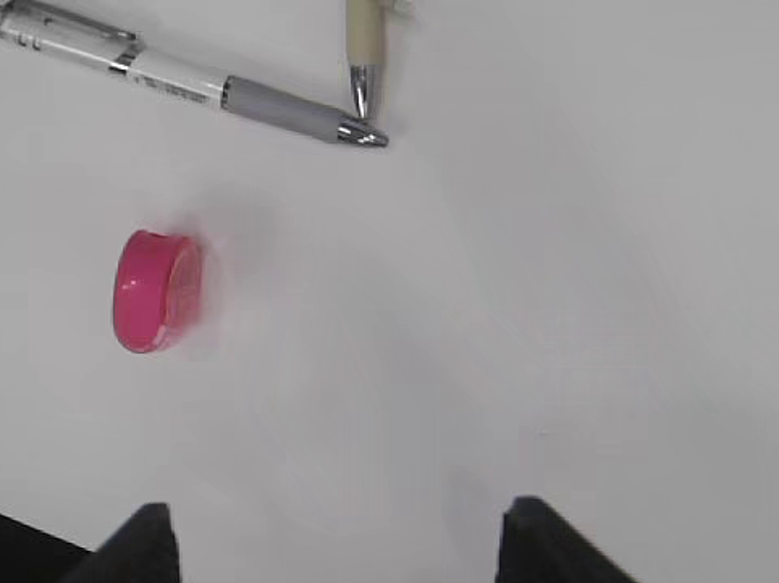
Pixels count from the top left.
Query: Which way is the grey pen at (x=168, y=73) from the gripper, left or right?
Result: Pretty sure it's left.
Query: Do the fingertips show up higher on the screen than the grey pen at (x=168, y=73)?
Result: No.
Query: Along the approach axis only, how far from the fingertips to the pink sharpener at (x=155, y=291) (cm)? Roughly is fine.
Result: The pink sharpener at (x=155, y=291) is 15 centimeters ahead.
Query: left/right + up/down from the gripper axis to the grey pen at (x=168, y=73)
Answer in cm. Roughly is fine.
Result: It's 5 centimeters left and 5 centimeters up.
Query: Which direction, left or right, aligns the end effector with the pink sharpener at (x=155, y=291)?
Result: The answer is left.
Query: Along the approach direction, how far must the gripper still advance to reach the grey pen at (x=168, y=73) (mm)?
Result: The grey pen at (x=168, y=73) is 182 millimeters ahead.
